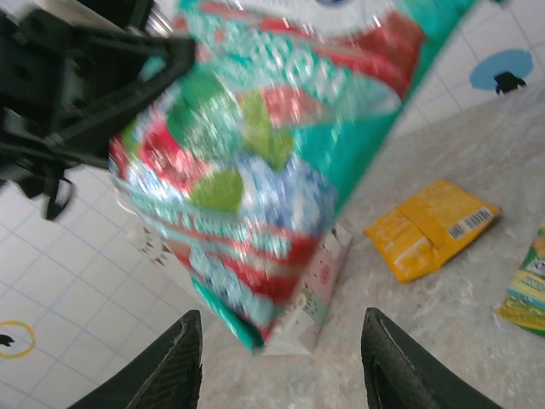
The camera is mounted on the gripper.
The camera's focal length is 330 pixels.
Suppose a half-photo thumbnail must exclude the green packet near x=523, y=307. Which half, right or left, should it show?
left
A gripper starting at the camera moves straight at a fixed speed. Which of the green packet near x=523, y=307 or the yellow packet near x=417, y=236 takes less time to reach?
the green packet
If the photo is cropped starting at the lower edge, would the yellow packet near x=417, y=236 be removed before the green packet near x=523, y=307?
no
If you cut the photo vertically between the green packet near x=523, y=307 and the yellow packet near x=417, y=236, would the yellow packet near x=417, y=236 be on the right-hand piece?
no
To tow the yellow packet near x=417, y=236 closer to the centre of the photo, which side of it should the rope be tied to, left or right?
left
